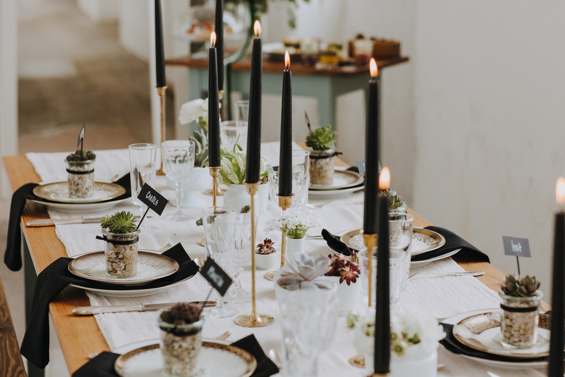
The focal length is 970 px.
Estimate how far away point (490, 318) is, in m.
1.541
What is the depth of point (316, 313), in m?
1.282
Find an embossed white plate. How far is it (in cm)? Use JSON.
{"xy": [144, 268], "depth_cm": 177.4}
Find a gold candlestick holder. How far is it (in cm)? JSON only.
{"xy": [253, 314], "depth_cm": 156.2}
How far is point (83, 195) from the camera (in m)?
2.224
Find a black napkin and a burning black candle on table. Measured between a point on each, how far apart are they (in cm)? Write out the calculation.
Black napkin: pixel (64, 278), depth ≈ 165.8 cm
Burning black candle on table: pixel (254, 111), depth ≈ 148.2 cm
Difference across the image ≈ 42.8 cm
Depth difference = 165.8 - 148.2 = 17.6 cm
Straight-line distance = sqrt(difference across the image^2 + depth difference^2) = sqrt(42.8^2 + 17.6^2) = 46.3 cm
